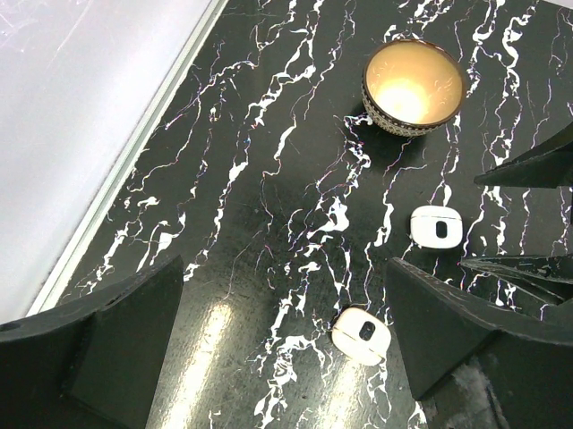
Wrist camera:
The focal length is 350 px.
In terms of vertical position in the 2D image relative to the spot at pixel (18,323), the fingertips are further up.
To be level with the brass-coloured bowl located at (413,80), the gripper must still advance 30.4 centimeters.
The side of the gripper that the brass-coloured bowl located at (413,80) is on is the right.
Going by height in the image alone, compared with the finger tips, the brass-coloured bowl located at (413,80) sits higher.
